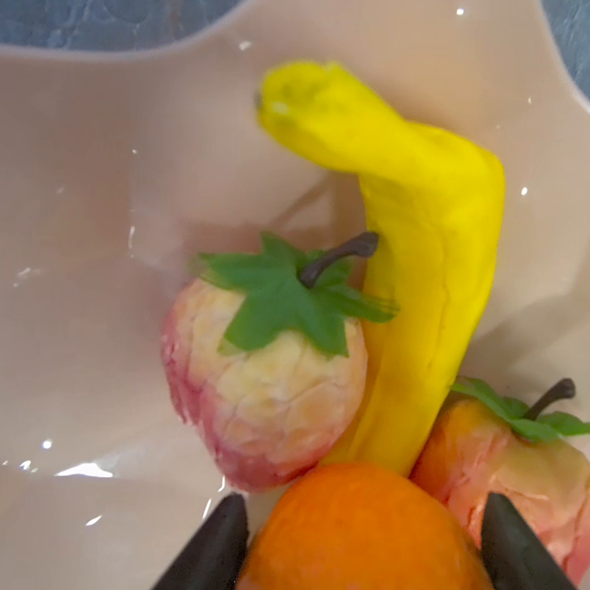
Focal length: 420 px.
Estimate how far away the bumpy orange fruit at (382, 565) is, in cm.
7.7
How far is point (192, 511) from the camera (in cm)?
14.2
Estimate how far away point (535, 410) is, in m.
0.118
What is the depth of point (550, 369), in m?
0.132
